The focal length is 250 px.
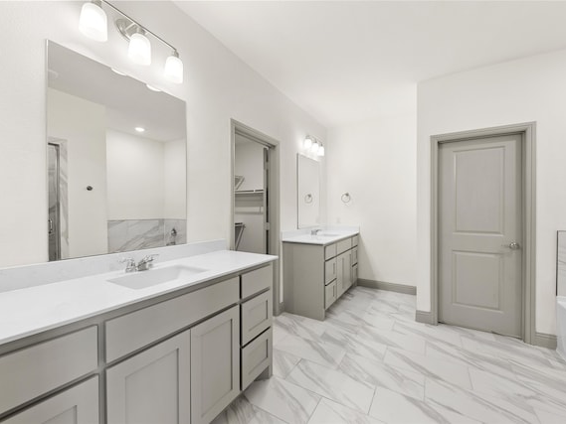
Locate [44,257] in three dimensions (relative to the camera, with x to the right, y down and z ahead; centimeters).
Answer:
(-112, 21, 119)

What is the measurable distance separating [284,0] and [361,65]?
1075 millimetres

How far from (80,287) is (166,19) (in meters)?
1.76

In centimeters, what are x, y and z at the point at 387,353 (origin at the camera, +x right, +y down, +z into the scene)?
(90, 122, 215)

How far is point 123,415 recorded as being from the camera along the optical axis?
3.14 ft

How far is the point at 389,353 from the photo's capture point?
2133mm

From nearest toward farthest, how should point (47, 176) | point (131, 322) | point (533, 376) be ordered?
point (131, 322)
point (47, 176)
point (533, 376)

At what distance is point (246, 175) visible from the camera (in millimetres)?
3181

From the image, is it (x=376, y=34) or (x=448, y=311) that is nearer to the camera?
(x=376, y=34)

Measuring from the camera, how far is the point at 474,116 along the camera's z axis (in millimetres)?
2465

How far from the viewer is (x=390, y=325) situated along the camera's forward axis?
2.66 meters

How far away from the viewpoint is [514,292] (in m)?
2.41

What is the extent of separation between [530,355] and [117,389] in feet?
9.78

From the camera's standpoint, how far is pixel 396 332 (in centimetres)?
250

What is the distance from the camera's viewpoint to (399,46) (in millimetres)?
2168

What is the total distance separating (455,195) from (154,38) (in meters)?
3.00

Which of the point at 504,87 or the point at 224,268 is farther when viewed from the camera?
the point at 504,87

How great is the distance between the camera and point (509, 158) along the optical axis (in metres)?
2.42

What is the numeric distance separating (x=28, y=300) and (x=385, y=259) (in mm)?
3820

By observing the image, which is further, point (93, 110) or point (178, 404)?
point (93, 110)

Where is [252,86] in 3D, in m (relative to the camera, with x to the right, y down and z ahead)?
(-0.31, -1.27, 2.53)

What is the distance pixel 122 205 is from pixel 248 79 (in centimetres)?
171

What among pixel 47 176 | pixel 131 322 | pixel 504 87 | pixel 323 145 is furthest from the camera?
pixel 323 145
